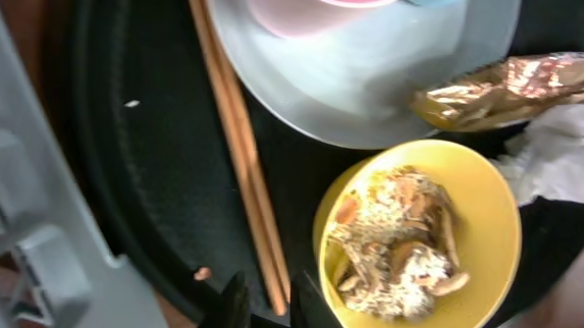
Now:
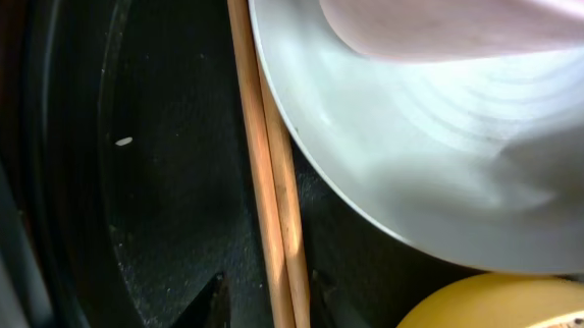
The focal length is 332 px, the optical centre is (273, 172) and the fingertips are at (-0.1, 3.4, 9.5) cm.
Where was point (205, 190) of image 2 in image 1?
[190, 131]
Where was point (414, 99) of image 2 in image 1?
[311, 60]
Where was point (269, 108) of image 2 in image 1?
[227, 72]
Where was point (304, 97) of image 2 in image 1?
[248, 63]
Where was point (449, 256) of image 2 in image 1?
[343, 144]
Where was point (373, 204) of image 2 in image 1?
[298, 121]
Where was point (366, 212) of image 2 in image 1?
[296, 126]
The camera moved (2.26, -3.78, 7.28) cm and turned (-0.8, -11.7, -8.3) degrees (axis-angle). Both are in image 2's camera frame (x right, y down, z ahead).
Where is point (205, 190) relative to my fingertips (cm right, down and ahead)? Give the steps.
Same point in image 1: (190, 131)
Lens distortion: small
Without the rotation = (190, 131) rotated by (0.8, 11.7, 8.3) degrees = (266, 121)
Disparity in y = 121 - 190 = -69 px
Pixels from centre = 121 - 172 = -51 px
Depth = (focal length · move down - pixels from centre · move ahead) / disparity = (332 · (-3.78) - (-51) · 7.28) / (-69) = (-1254.96 - (-371.28)) / (-69) = -883.68 / (-69) = 12.8 cm
Right of the camera = (x - centre x) · depth / focal length = (205 - 273) · 12.8 / 332 = -2.6 cm
Down from the camera = (y - centre y) · depth / focal length = (190 - 172) · 12.8 / 332 = 0.7 cm
From the fingertips = (right, down, depth) - fingertips = (-2.6, 0.7, 12.8) - (-0.1, 3.4, 9.5) = (-2.5, -2.7, 3.3) cm
Would closing now pinch that exact spot? no
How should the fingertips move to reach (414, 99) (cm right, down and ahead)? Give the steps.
Same point in image 1: (311, 60)
Lens distortion: small
Without the rotation = (311, 60) rotated by (0.8, 11.7, 8.3) degrees = (400, 61)
Disparity in y = 61 - 99 = -38 px
Pixels from centre = 61 - 172 = -111 px
Depth = (focal length · move down - pixels from centre · move ahead) / disparity = (332 · (-3.78) - (-111) · 7.28) / (-38) = (-1254.96 - (-808.08)) / (-38) = -446.88 / (-38) = 11.8 cm
Right of the camera = (x - centre x) · depth / focal length = (414 - 273) · 11.8 / 332 = 5.0 cm
Down from the camera = (y - centre y) · depth / focal length = (99 - 172) · 11.8 / 332 = -2.6 cm
From the fingertips = (right, down, depth) - fingertips = (5.0, -2.6, 11.8) - (-0.1, 3.4, 9.5) = (5.1, -6.0, 2.3) cm
Would closing now pinch that exact spot? no
